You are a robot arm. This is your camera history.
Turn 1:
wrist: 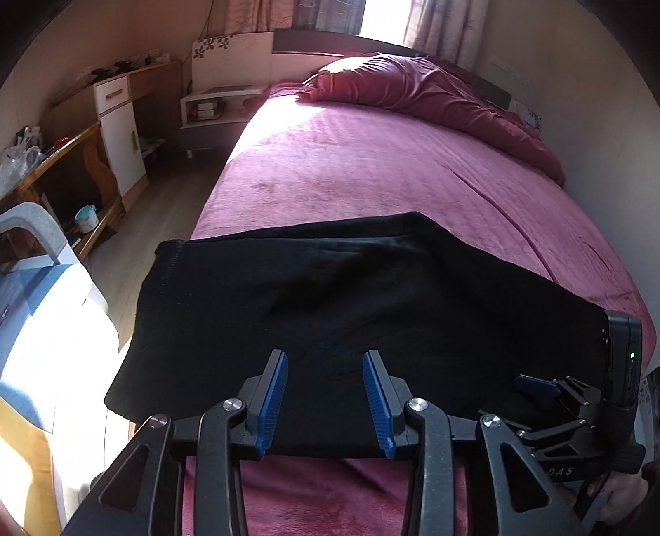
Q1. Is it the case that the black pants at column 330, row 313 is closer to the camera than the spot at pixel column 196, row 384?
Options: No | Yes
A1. No

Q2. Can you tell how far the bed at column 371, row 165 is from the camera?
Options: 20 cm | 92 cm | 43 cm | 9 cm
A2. 43 cm

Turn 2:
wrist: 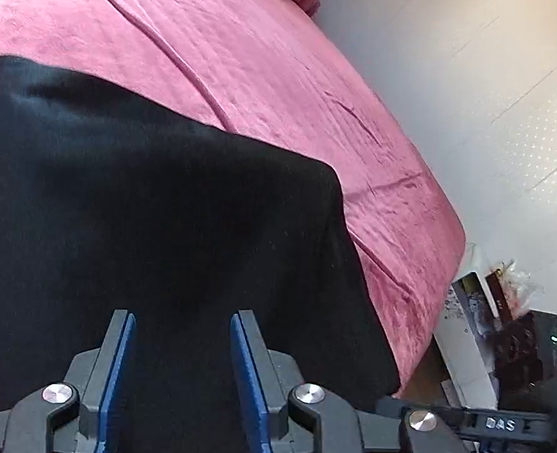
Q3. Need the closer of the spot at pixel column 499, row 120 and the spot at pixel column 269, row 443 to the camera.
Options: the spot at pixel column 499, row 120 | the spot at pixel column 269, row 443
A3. the spot at pixel column 269, row 443

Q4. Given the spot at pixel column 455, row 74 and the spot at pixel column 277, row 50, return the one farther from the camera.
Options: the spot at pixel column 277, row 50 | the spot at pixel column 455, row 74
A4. the spot at pixel column 455, row 74

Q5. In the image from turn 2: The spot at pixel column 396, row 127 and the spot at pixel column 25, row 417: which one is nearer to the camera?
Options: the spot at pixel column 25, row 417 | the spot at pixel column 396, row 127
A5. the spot at pixel column 25, row 417

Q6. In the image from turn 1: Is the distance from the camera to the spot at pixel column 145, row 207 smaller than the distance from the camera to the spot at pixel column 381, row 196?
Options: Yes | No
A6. No

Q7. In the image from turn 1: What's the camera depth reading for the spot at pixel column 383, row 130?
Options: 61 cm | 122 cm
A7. 61 cm

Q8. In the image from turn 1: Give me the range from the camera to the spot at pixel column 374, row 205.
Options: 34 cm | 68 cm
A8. 34 cm

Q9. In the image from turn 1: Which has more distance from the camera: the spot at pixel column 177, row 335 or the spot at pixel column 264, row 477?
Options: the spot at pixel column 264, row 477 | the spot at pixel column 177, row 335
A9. the spot at pixel column 177, row 335

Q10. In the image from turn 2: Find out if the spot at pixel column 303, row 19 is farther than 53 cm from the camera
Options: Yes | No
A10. Yes

